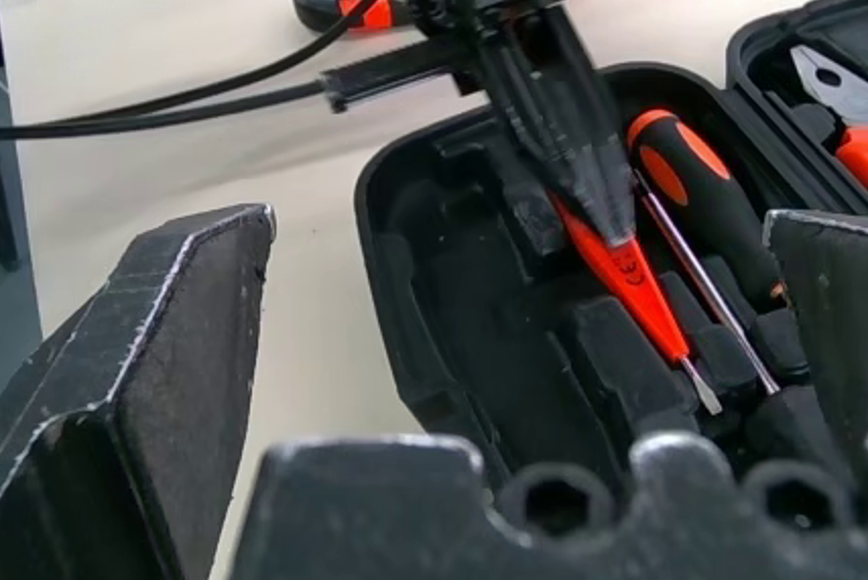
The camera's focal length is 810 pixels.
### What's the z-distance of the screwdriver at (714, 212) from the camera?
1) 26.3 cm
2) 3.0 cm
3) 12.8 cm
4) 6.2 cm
1

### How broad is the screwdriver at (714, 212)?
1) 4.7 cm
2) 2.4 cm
2

